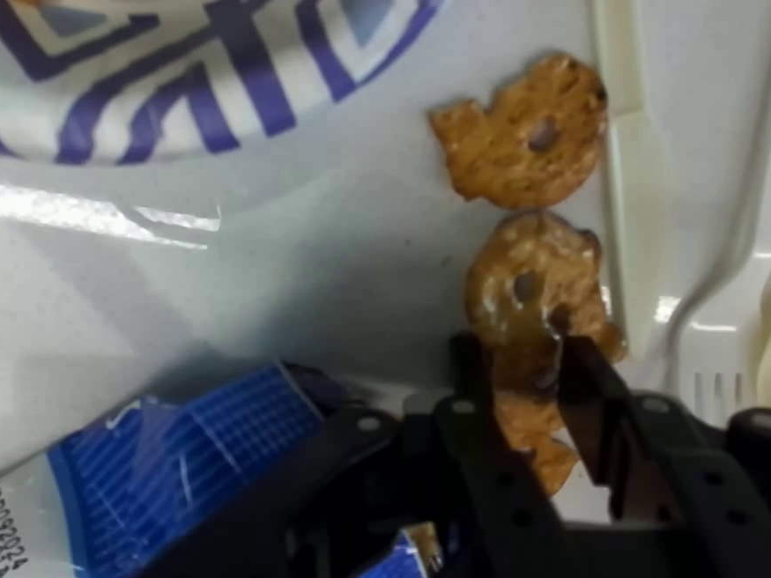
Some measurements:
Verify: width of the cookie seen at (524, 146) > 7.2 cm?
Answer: nope
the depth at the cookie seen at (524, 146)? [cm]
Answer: 15.6 cm
